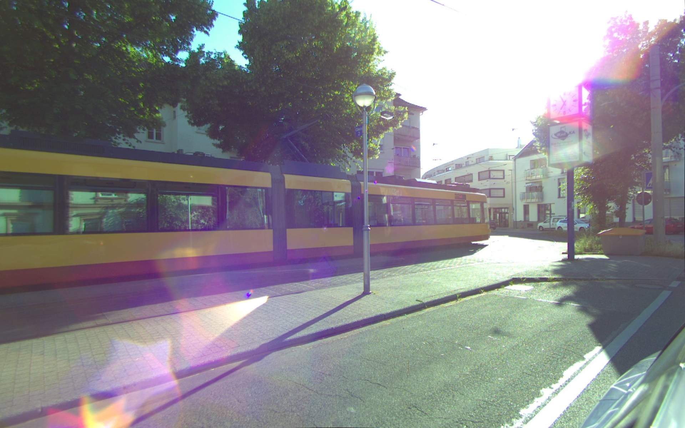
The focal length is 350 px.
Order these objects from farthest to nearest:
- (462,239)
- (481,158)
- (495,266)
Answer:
(481,158) > (462,239) > (495,266)

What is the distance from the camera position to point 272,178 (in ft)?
36.9

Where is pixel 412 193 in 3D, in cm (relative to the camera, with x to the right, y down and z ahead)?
(336, -72, 1601)

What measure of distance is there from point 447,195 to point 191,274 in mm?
13202

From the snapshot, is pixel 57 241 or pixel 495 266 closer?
pixel 57 241

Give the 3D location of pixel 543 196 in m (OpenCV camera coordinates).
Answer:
(28.19, -1.78, 48.54)

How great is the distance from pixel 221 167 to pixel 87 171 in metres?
3.14

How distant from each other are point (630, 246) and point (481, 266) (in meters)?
7.43

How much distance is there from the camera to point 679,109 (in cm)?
1604

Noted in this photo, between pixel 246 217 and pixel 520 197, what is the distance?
5160 centimetres

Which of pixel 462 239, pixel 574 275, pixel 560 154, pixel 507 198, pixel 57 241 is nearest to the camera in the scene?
pixel 57 241

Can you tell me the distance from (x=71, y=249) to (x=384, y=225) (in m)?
10.2

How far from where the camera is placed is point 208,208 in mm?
12195

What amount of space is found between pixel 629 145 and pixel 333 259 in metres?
16.8

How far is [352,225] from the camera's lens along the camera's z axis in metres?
13.2

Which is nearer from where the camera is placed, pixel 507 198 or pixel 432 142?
pixel 432 142

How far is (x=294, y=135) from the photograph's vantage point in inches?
636

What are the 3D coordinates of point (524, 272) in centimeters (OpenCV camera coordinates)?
(461, 149, 876)

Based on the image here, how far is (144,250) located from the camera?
28.5 ft

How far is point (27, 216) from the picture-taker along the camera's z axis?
728 centimetres

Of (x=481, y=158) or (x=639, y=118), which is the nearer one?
(x=639, y=118)

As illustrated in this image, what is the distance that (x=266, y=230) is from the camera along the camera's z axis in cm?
1088

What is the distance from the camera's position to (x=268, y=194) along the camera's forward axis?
11.0 m
